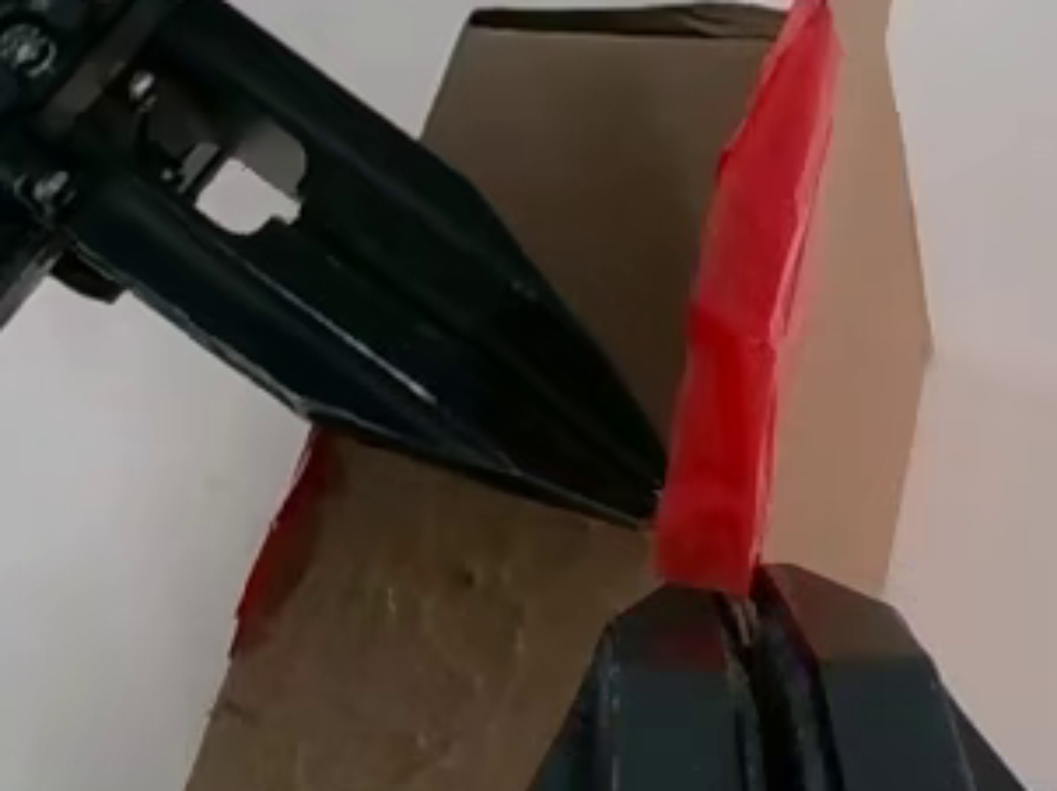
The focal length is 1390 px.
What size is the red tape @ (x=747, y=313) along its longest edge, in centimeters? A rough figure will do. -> 4 cm
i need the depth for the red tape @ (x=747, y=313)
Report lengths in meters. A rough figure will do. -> 0.09 m
